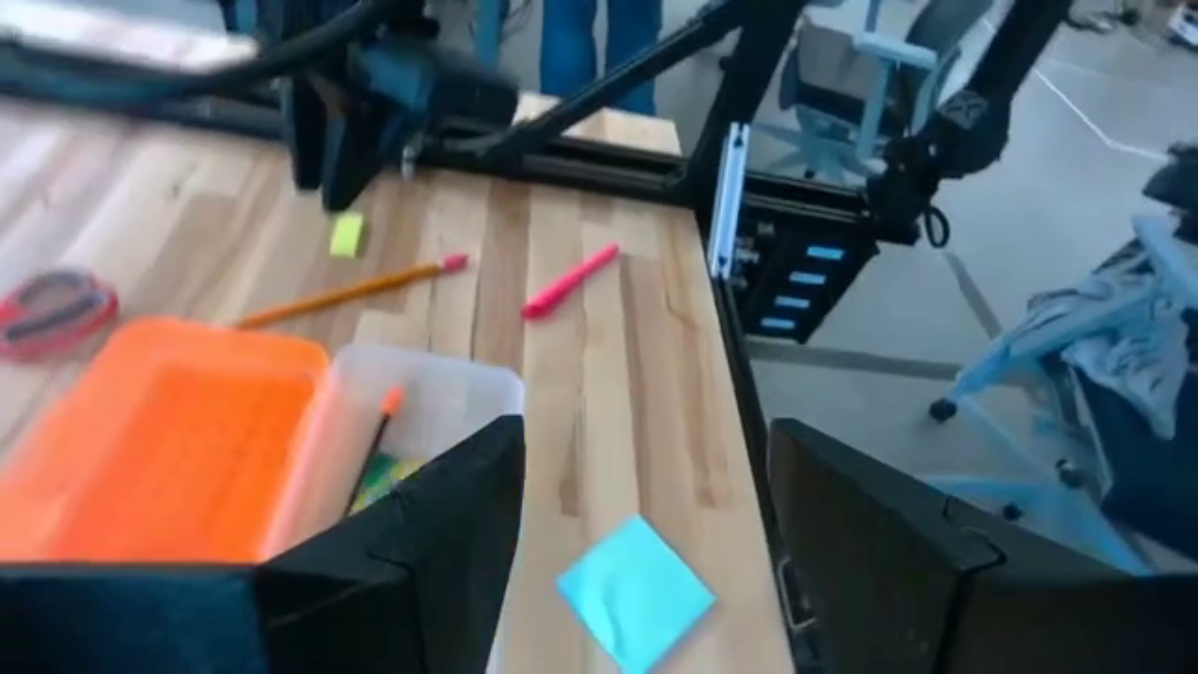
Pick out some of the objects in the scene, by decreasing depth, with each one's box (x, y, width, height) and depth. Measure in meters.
office chair: [754, 0, 238, 182]; 2.003 m
office chair: [928, 144, 270, 429]; 1.121 m
yellow eraser: [329, 212, 36, 44]; 0.546 m
orange pencil: [234, 255, 234, 73]; 0.544 m
pink marker: [522, 243, 98, 77]; 0.540 m
clear plastic container: [264, 343, 260, 213]; 0.454 m
blue sticky note: [558, 515, 157, 159]; 0.391 m
orange plastic lid: [0, 318, 328, 244]; 0.389 m

